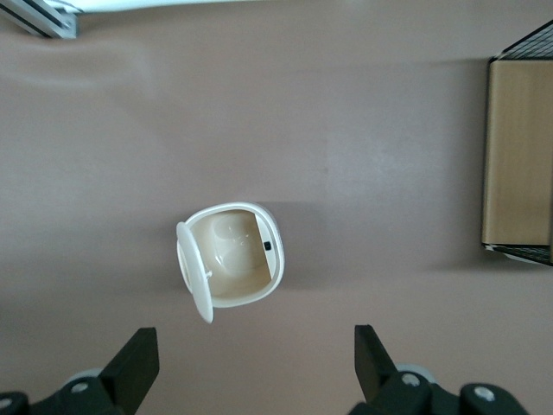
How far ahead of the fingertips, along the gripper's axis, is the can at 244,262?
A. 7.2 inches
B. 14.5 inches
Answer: B.
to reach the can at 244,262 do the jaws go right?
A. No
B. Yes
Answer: A.
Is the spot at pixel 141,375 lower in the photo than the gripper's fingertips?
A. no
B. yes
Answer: B.
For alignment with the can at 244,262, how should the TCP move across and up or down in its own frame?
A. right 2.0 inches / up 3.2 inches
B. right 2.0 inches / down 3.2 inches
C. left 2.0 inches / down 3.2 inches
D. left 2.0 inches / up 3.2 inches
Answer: C.
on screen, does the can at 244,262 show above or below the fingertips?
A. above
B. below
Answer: A.
